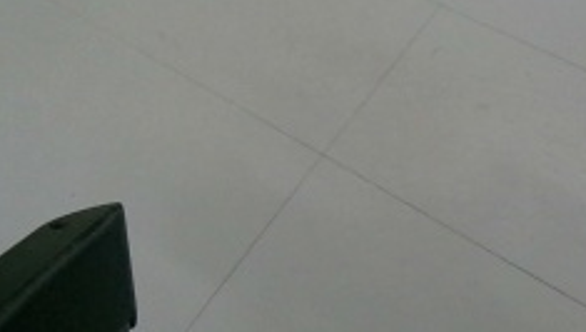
Input: depth check: the surface at 512,278 beyond the surface at 467,141?
A) No B) Yes
Output: A
Input: As seen in the photo, which lies farther from the camera: the surface at 569,13 or the surface at 342,278?
A) the surface at 342,278 B) the surface at 569,13
Output: B
Input: please estimate depth for the surface at 193,313
A) 68 inches B) 33 inches C) 16 inches D) 8 inches
Output: D
Input: Let me check the distance from the surface at 193,313 to the surface at 512,278.
A) 4 inches B) 3 inches
Output: A
